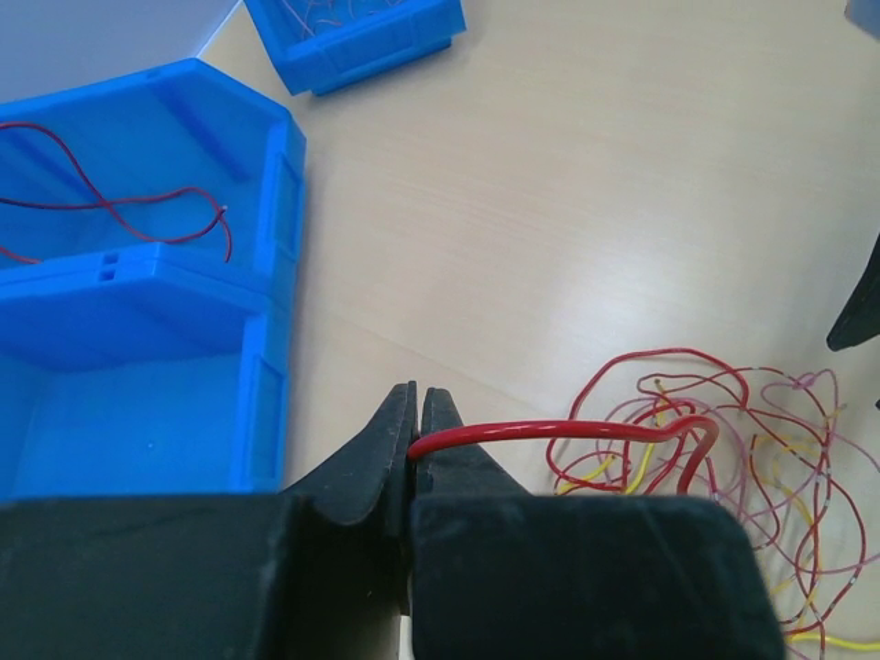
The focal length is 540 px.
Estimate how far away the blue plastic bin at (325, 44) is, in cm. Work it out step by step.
Real size ≈ 14.4 cm
Opposite edges: (266, 47), (446, 47)
Size in pixels = 446 - 266 = 180 px
Distance from the camera = focal length × real size / size in pixels = 540 × 14.4 / 180 = 43.2 cm
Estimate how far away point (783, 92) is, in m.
0.364
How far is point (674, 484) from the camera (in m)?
0.291
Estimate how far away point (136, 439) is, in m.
0.375
